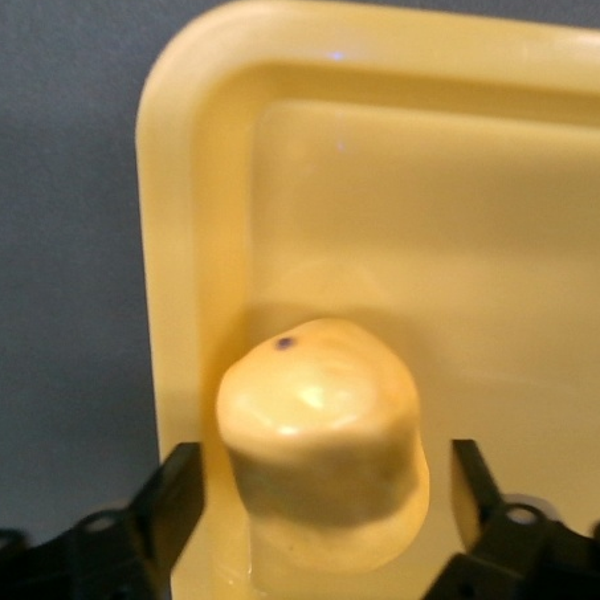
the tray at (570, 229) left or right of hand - Right
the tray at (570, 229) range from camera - 6.8in
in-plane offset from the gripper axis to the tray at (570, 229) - Right by 3.2in, then up by 3.2in
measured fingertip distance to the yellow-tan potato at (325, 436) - 1.1in
